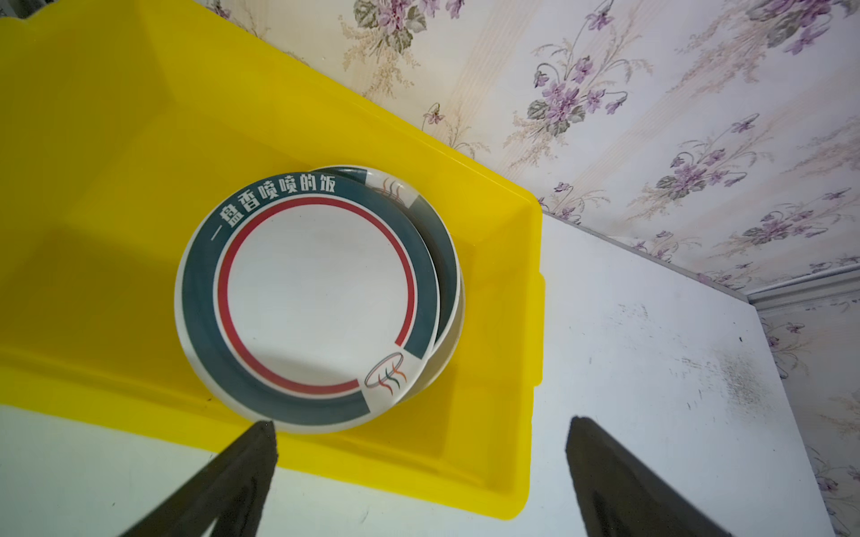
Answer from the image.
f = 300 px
<question>To bring the yellow plastic bin near <159, 108> to the middle of the view, should the viewport pan right or left? Format: JSON</question>
<answer>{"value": "left"}</answer>
<question>If this photo were printed and then turned round through a half circle, which side would the yellow plastic bin near <159, 108> be on, right or left? Format: JSON</question>
<answer>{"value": "right"}</answer>
